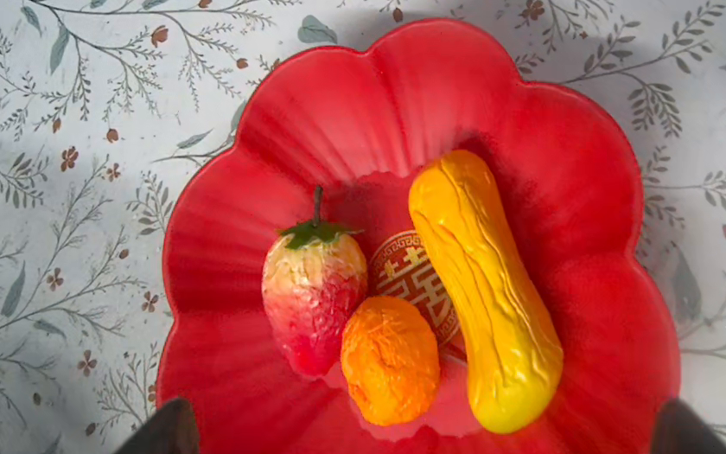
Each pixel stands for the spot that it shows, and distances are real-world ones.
Operator: Measure how far point (690, 251) and point (454, 28) are from each other. Tell me briefly.
Robot: The Euclidean distance from point (690, 251) to point (454, 28) measures 15.2 centimeters.
Operator: depth from camera for point (454, 28)
Answer in a sentence.
Robot: From the look of it, point (454, 28) is 27.7 centimeters from the camera.
Operator: Which is the more distant of point (251, 207) and point (472, 251)? Answer in a sentence.
Robot: Of point (251, 207) and point (472, 251), the one with the larger depth is point (251, 207).
Operator: What's the z-distance of point (266, 48) from the camera? Tell me briefly.
Robot: Point (266, 48) lies at roughly 38.7 centimeters from the camera.
Operator: Compute the depth of point (581, 359) in camera coordinates. Tell me briefly.
Robot: The depth of point (581, 359) is 26.9 centimeters.
Operator: Tell me which of point (527, 29) and point (690, 251) is more distant from the lens. Answer in a sentence.
Robot: Between point (527, 29) and point (690, 251), the more distant from the lens is point (527, 29).
